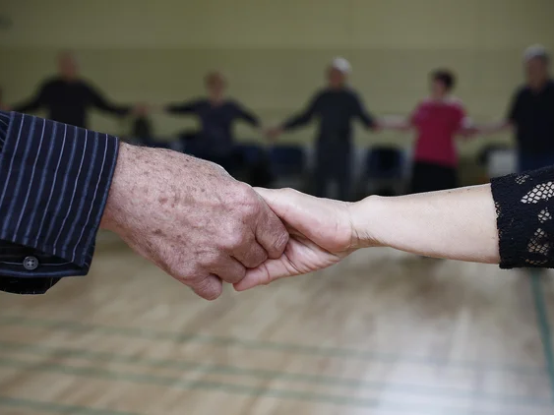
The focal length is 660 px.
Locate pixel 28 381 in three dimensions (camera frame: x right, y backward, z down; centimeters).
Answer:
(-111, -295, 77)

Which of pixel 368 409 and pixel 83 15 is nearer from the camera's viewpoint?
pixel 368 409

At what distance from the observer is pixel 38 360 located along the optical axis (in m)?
3.21

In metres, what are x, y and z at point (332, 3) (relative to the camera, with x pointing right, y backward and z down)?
(0.83, -9.96, -3.06)

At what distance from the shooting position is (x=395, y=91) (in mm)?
9816

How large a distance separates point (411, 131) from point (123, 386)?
297 inches

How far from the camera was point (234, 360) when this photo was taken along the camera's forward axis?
3273 millimetres

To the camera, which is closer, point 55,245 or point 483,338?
point 55,245

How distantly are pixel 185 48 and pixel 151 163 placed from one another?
9.35 meters

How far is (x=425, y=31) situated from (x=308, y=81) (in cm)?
185

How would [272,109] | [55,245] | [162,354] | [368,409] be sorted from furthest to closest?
[272,109], [162,354], [368,409], [55,245]

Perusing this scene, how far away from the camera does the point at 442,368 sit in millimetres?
3228

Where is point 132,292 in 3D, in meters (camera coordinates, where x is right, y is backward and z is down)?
(-1.02, -4.67, 0.60)

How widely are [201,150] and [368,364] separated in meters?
4.12

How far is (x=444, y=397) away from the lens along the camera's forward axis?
288cm

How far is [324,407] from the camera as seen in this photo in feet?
9.08

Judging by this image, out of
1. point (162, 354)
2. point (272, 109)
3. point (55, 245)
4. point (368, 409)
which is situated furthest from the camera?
point (272, 109)

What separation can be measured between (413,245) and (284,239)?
0.37 m

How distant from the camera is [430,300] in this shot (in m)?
4.62

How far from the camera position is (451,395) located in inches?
114

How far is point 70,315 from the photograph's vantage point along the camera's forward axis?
3.98m

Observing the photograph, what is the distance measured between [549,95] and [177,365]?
421cm

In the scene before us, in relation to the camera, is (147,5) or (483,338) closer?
(483,338)
